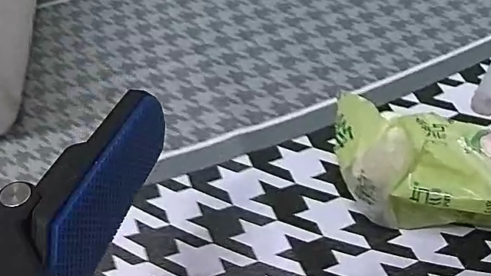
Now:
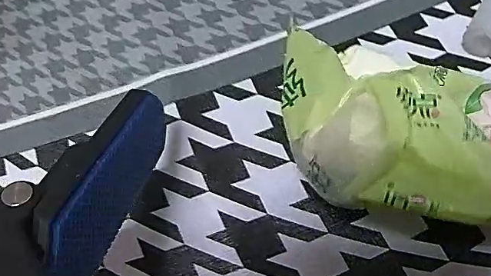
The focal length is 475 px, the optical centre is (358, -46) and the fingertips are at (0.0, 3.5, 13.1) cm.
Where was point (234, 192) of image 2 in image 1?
[297, 220]
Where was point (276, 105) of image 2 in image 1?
[327, 155]
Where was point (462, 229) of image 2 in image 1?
[474, 245]
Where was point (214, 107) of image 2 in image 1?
[278, 157]
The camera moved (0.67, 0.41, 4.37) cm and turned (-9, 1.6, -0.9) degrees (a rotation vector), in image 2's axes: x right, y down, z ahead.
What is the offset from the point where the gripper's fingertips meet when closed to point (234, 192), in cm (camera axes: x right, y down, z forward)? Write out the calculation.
Same point in image 1: (297, 220)
Lens distortion: too large to triangulate
Estimated depth ≈ 11.3 cm
Right of the camera ≈ -3.3 cm
Down from the camera ≈ 6.4 cm
From the fingertips = (right, down, depth) - fingertips = (-3.3, 6.4, 11.3) - (0.0, 3.5, 13.1) = (-3.3, 2.9, -1.8) cm
Between the fingers? no
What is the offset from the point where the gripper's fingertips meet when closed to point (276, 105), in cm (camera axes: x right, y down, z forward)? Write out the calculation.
Same point in image 1: (327, 155)
Lens distortion: significant, but it mostly cancels in the depth
Corrected for the turn = (327, 155) rotated by (9, -1.6, 0.9) degrees = (313, 72)
Shift in x = 313 - 276 = 37 px
Pixels from centre = 313 - 358 = -45 px
Depth = (focal length · move right - pixels from centre · move ahead) / shift = (475 · 0.67 - (-45) · 4.37) / 37 = (318.25 - (-196.65)) / 37 = 514.9 / 37 = 13.9 cm
Right of the camera ≈ -2.5 cm
Down from the camera ≈ 4.6 cm
From the fingertips = (right, down, depth) - fingertips = (-2.5, 4.6, 13.9) - (0.0, 3.5, 13.1) = (-2.5, 1.1, 0.8) cm
Between the fingers? maybe
